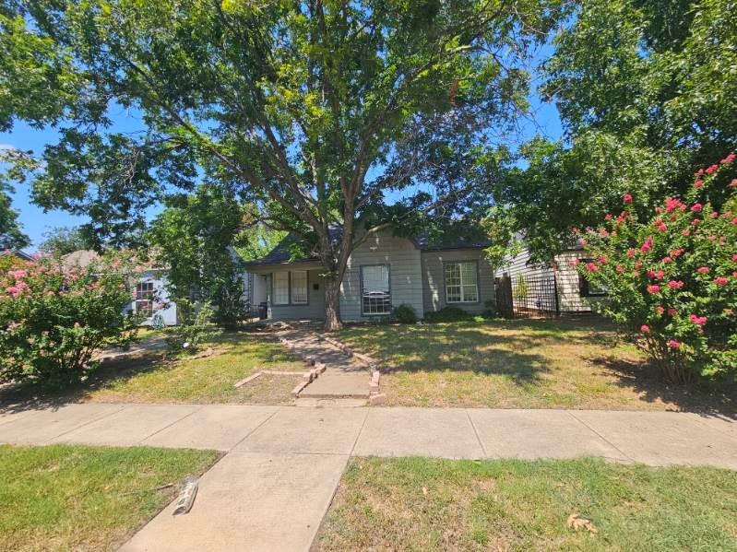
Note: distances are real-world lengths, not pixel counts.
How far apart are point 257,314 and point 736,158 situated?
20.2 metres

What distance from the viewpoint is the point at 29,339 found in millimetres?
5656

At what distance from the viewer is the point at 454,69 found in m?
7.76

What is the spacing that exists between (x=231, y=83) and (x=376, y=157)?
181 inches

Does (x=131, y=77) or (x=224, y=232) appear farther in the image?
(x=224, y=232)

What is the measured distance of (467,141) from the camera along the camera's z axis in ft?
37.6

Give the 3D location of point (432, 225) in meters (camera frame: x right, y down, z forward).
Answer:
(2.15, -1.72, 12.02)

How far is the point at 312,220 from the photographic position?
12.1m

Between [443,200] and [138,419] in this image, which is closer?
[138,419]

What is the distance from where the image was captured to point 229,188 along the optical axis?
1319 centimetres

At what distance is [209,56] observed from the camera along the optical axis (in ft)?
30.3

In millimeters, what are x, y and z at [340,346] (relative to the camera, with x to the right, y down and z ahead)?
(-705, 1786, 9055)

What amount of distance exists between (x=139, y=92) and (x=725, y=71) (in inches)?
519

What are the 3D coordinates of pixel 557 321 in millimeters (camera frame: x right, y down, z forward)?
(6887, 1646, 12945)

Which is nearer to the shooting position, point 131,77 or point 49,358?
point 49,358

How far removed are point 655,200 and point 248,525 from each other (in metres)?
9.84

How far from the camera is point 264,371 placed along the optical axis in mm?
6887

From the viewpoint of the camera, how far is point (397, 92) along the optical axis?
7746 mm

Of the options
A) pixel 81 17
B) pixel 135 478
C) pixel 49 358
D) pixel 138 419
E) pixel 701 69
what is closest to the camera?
pixel 135 478

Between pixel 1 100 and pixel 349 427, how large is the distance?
10438mm

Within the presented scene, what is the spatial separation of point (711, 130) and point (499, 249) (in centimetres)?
543

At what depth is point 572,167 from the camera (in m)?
9.84

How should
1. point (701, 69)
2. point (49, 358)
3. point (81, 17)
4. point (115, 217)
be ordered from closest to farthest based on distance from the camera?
point (49, 358) < point (701, 69) < point (81, 17) < point (115, 217)
